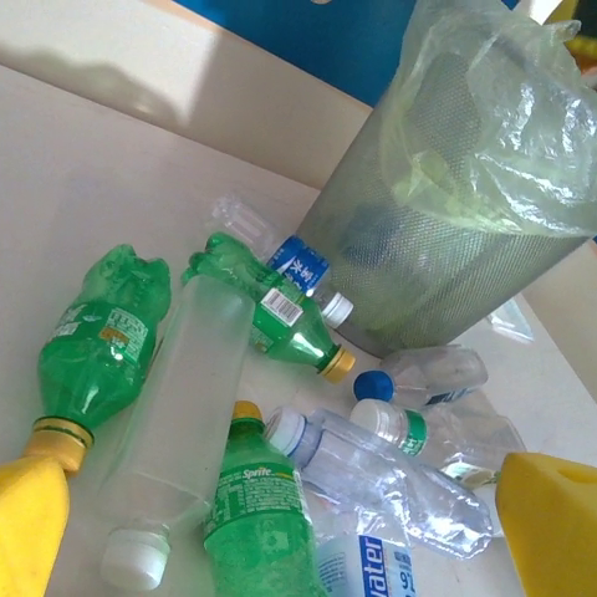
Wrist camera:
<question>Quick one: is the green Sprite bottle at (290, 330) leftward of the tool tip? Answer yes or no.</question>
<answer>no</answer>
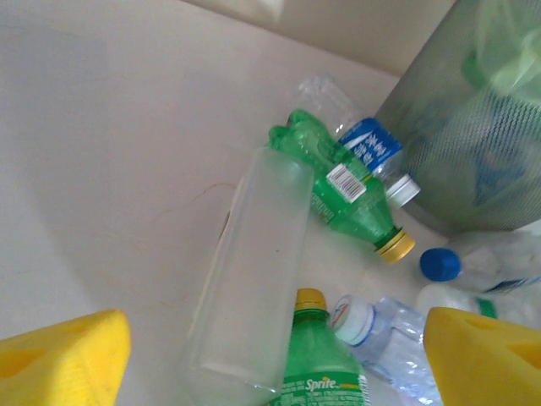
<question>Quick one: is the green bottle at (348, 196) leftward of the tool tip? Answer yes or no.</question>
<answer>no</answer>
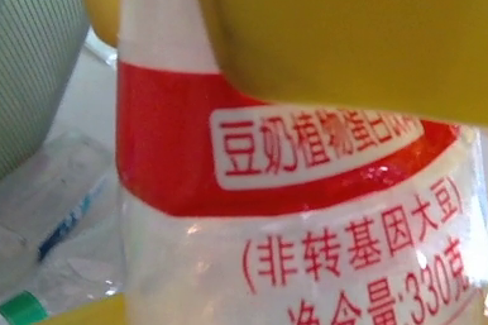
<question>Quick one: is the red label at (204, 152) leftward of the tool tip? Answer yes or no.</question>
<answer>yes</answer>
